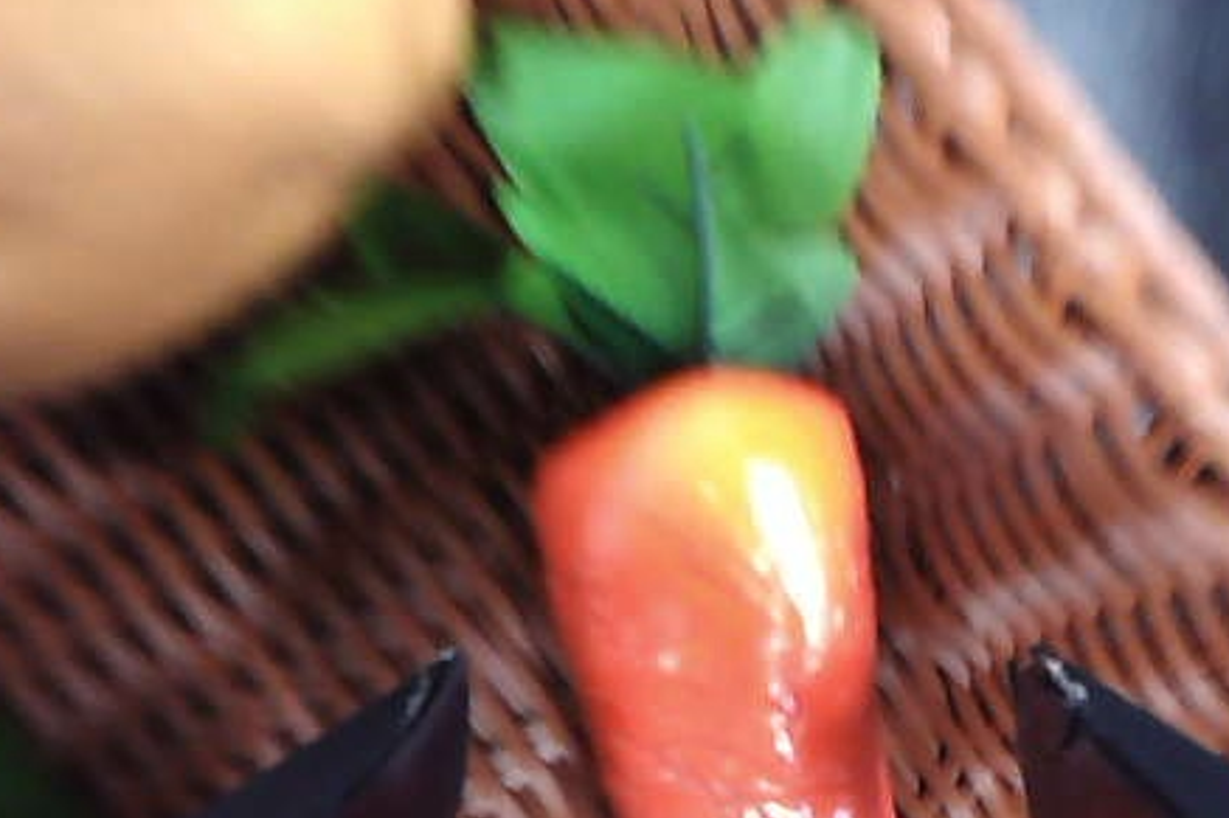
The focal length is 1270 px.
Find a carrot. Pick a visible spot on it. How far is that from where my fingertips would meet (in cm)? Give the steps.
Where the fingertips would meet: pixel (757, 744), depth ≈ 12.3 cm
Carrot: pixel (726, 721), depth ≈ 11.3 cm
Forward = object depth − fingertip depth = 11.3 − 12.3 = -1.0 cm
Right of the fingertips ≈ -0.3 cm
Down from the fingertips ≈ -0.4 cm
Distance = √(forward² + right² + down²) = √((-1.0)² + (-0.3)² + (-0.4)²) = 1.1 cm
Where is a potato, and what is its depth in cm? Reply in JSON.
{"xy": [111, 46], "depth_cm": 11.6}
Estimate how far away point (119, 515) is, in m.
0.163
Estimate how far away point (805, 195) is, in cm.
14.9
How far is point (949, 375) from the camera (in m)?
0.154
